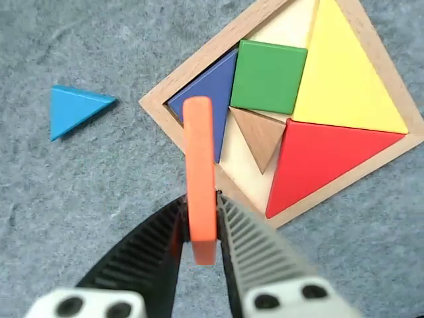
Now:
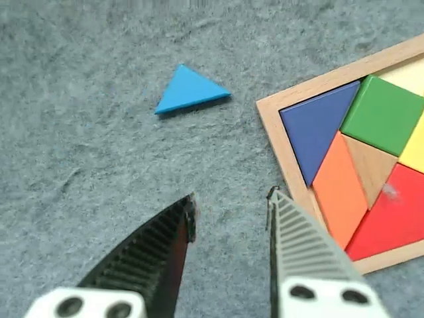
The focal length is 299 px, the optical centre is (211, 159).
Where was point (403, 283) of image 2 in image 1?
[332, 213]
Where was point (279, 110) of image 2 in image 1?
[165, 103]
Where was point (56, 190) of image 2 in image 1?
[5, 226]
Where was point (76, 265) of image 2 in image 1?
[55, 275]
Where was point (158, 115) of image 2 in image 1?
[59, 138]
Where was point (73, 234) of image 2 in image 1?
[40, 254]
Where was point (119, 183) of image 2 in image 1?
[54, 205]
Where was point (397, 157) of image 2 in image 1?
[290, 115]
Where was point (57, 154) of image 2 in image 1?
out of view
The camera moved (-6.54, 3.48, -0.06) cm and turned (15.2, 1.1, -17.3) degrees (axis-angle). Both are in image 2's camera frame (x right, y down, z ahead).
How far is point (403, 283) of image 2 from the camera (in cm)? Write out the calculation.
Same point in image 1: (332, 213)
Lens distortion: small
Corrected for the turn = (332, 213) rotated by (-15.2, -1.1, 17.3) degrees = (302, 337)
Shift in x = 302 − 403 = -101 px
Pixels from centre = 302 − 211 = 91 px
Depth = (focal length × move right − pixels from centre × move ahead) / shift = (299 × (-6.54) − 91 × (-0.06)) / (-101) = (-1955.46 − (-5.46)) / (-101) = -1950 / (-101) = 19.3 cm
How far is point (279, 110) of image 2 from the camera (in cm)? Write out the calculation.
Same point in image 1: (165, 103)
Lens distortion: small
Corrected for the turn = (165, 103) rotated by (-15.2, -1.1, 17.3) degrees = (167, 170)
Shift in x = 167 − 279 = -112 px
Pixels from centre = 167 − 211 = -44 px
Depth = (focal length × move right − pixels from centre × move ahead) / shift = (299 × (-6.54) − (-44) × (-0.06)) / (-112) = (-1955.46 − 2.64) / (-112) = -1958.1 / (-112) = 17.5 cm
